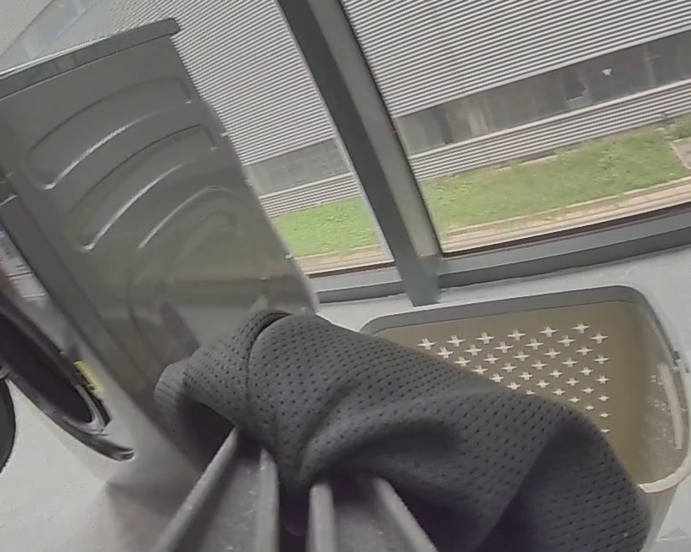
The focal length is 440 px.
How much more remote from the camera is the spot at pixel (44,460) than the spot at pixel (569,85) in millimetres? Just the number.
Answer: 301
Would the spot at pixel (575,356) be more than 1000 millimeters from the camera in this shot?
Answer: no
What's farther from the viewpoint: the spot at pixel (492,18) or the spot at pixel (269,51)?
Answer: spot at pixel (269,51)
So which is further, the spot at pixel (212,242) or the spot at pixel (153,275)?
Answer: spot at pixel (212,242)
